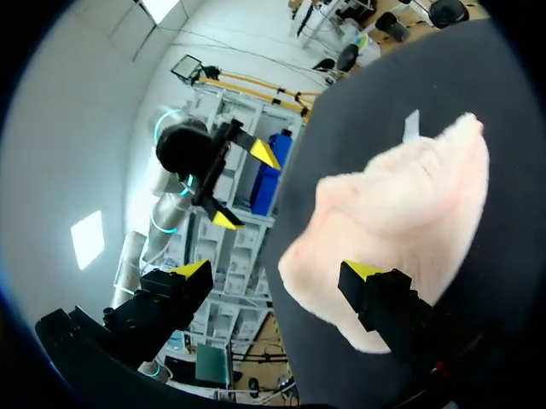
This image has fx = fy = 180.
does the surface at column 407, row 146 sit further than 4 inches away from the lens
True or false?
True

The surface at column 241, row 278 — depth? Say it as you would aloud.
Seventy-eight inches

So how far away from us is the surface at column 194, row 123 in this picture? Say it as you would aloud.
Eleven inches

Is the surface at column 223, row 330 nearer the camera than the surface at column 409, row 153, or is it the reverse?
The surface at column 409, row 153

